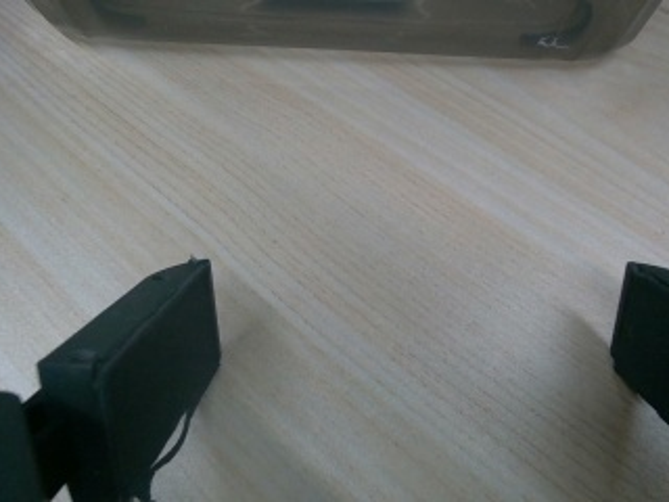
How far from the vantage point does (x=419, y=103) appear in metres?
0.13

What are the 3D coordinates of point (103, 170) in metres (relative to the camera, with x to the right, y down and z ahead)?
(-0.063, -0.022, 0.130)

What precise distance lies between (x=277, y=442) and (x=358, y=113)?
0.09 metres

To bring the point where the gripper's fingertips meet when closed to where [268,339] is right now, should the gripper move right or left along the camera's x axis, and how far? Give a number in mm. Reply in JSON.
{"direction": "left", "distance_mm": 34}

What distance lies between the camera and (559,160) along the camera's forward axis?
0.12 metres

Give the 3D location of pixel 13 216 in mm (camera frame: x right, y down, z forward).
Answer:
(-83, -9, 125)

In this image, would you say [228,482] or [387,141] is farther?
[387,141]

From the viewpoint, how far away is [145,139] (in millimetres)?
135

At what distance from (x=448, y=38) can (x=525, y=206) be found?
67mm

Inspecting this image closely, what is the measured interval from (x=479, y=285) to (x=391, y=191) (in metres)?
0.03

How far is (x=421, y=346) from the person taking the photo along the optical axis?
10.0 centimetres

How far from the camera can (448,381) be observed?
96mm

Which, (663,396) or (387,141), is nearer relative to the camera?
(663,396)

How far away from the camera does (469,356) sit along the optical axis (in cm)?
9.8

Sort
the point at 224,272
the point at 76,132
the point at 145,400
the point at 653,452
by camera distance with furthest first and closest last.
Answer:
the point at 76,132
the point at 224,272
the point at 653,452
the point at 145,400

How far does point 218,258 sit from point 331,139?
46mm

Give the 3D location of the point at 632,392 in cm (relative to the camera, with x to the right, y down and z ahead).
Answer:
(6.4, 3.0, 9.1)

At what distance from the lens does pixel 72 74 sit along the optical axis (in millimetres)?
150

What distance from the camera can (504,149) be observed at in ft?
0.41

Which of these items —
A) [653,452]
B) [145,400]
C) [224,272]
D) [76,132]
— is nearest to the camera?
[145,400]

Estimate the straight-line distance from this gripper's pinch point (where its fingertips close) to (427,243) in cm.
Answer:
0.9

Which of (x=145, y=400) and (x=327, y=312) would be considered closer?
(x=145, y=400)

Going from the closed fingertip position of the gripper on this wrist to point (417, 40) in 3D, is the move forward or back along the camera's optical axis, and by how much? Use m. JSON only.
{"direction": "forward", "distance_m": 0.036}

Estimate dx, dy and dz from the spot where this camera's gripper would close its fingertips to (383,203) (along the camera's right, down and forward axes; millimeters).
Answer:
(-6, -19, 7)

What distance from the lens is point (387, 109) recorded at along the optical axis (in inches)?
5.26

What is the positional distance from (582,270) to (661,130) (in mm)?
56

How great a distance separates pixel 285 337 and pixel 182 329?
0.104ft
